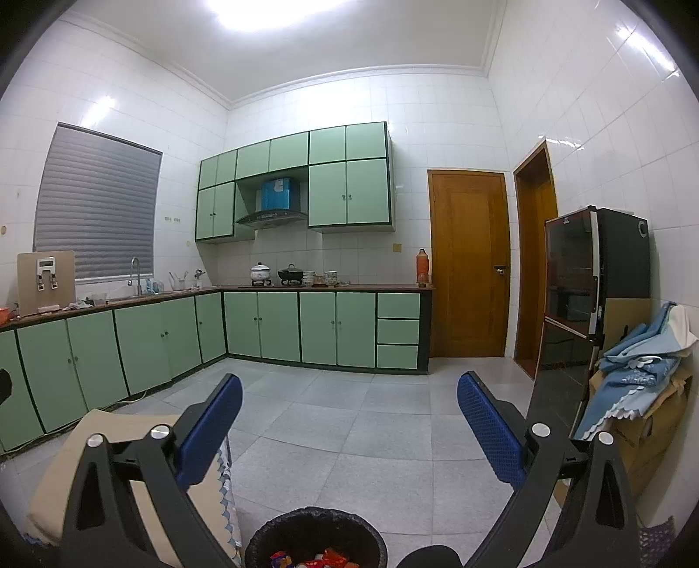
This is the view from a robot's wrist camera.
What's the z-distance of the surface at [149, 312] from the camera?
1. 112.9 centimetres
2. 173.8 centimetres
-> 2.
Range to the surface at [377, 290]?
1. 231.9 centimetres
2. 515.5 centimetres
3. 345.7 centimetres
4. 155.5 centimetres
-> 1.
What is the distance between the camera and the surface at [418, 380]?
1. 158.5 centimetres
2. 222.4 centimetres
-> 2.
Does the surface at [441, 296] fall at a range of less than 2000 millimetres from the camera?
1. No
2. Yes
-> 1.
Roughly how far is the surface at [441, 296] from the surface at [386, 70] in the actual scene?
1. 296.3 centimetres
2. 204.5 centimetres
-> 1.
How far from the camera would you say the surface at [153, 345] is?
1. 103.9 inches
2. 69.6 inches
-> 2.
